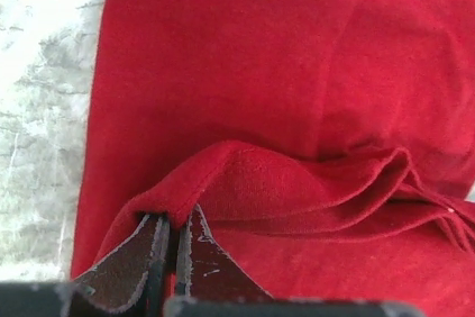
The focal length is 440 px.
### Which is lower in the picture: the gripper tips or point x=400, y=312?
point x=400, y=312

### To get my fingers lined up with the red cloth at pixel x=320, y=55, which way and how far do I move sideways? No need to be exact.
6 centimeters to the right

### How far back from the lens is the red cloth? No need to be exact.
19 centimeters

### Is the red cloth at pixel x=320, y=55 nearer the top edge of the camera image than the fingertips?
yes

